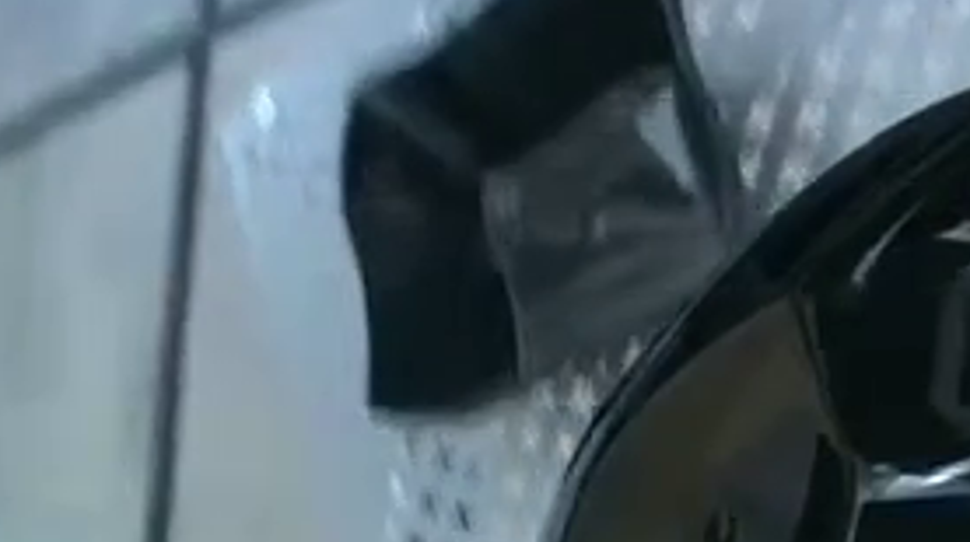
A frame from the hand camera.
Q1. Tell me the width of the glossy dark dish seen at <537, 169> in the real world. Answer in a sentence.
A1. Side to side, the width of the glossy dark dish seen at <537, 169> is about 8.4 centimetres.

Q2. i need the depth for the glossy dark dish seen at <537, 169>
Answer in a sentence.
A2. The camera is separated from the glossy dark dish seen at <537, 169> by 26.3 centimetres.

